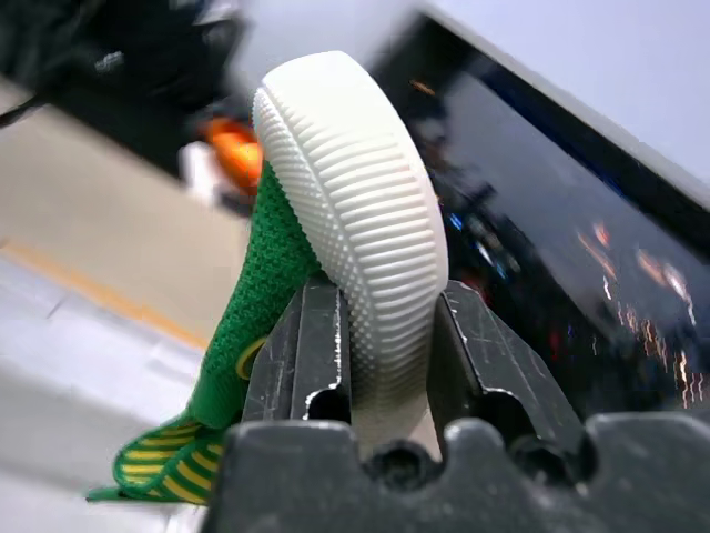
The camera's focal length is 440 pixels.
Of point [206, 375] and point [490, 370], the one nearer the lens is point [490, 370].
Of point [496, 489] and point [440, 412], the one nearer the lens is point [496, 489].
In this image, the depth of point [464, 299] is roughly 79 millimetres.
